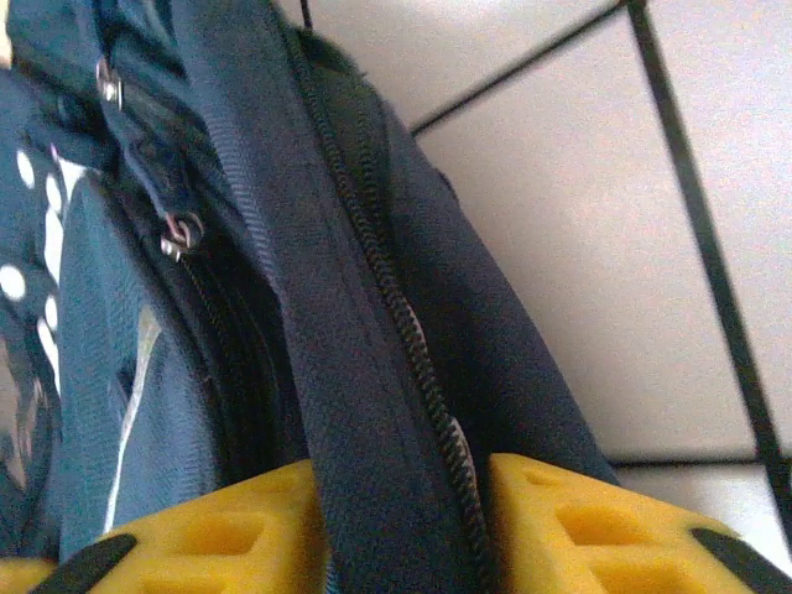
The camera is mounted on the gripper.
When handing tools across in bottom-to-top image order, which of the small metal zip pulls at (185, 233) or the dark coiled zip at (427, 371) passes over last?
the small metal zip pulls
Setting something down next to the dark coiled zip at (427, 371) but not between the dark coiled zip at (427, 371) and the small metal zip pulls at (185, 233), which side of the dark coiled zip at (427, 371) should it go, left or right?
right
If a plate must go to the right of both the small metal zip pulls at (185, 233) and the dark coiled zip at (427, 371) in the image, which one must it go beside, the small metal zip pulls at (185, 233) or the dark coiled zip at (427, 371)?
the dark coiled zip
